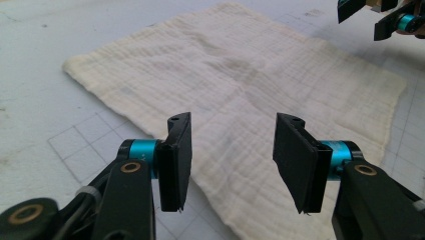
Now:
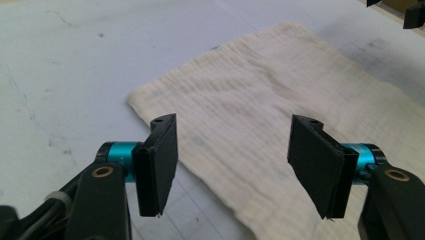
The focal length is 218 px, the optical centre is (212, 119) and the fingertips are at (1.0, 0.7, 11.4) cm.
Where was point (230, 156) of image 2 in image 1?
[155, 99]
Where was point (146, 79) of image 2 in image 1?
[83, 52]
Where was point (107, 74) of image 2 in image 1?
[46, 51]
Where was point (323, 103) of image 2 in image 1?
[252, 56]
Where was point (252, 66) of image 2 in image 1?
[185, 36]
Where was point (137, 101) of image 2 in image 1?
[71, 66]
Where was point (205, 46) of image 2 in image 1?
[143, 25]
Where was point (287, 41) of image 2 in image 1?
[223, 16]
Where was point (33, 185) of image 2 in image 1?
out of view
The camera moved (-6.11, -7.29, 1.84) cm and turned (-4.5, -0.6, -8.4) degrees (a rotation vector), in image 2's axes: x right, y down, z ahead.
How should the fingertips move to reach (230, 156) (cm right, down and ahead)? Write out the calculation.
In image 1: (155, 99)
Lens distortion: small
With the camera's turn undone = (155, 99) rotated by (4.5, 0.6, 8.4) degrees = (162, 74)
Disparity in y = 74 - 156 = -82 px
Pixels from centre = 74 - 119 = -45 px
Depth = (focal length * move down - pixels from centre * move ahead) / disparity = (218 * (-7.29) - (-45) * 1.84) / (-82) = (-1589.22 - (-82.8)) / (-82) = -1506.42 / (-82) = 18.4 cm
Right of the camera = (x - centre x) * depth / focal length = (230 - 212) * 18.4 / 218 = 1.5 cm
Down from the camera = (y - centre y) * depth / focal length = (156 - 119) * 18.4 / 218 = 3.1 cm
From the fingertips = (right, down, depth) - fingertips = (1.5, 3.1, 18.4) - (1.0, 0.7, 11.4) = (0.5, 2.4, 7.0) cm
If I closed now, would that point be between the fingertips? no
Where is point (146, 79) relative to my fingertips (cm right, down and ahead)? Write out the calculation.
In image 1: (83, 52)
Lens distortion: small
With the camera's turn undone = (83, 52) rotated by (4.5, 0.6, 8.4) degrees = (95, 15)
Disparity in y = 15 - 79 = -64 px
Pixels from centre = 15 - 119 = -104 px
Depth = (focal length * move down - pixels from centre * move ahead) / disparity = (218 * (-7.29) - (-104) * 1.84) / (-64) = (-1589.22 - (-191.36)) / (-64) = -1397.86 / (-64) = 21.8 cm
Right of the camera = (x - centre x) * depth / focal length = (146 - 212) * 21.8 / 218 = -6.6 cm
Down from the camera = (y - centre y) * depth / focal length = (79 - 119) * 21.8 / 218 = -4.0 cm
From the fingertips = (right, down, depth) - fingertips = (-6.6, -4.0, 21.8) - (1.0, 0.7, 11.4) = (-7.6, -4.7, 10.4) cm
If I closed now, would that point be between the fingertips? no
